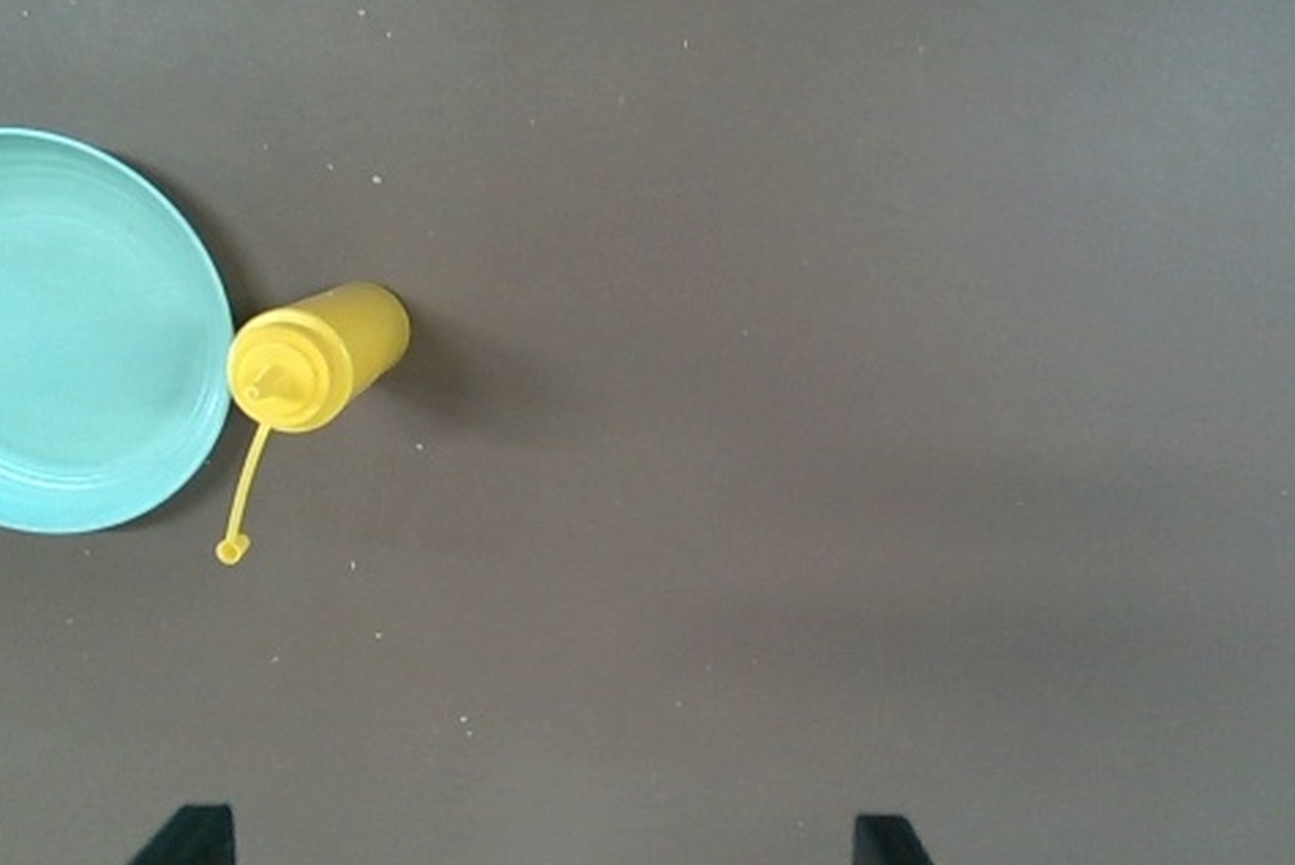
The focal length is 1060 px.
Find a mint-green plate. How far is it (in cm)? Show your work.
Pixel: (25, 309)
Endpoints: (27, 132), (27, 530)
Size in the image = 530 - 132 = 398 px
Actual size ~ 19.7 cm
Depth = focal length * actual size / size in the image = 1060 * 19.7 / 398 = 52.5 cm
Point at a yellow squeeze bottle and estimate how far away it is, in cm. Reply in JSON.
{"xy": [309, 353], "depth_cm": 38.7}
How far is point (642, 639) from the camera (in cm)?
57.9
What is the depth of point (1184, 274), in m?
0.53
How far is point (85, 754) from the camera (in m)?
0.59
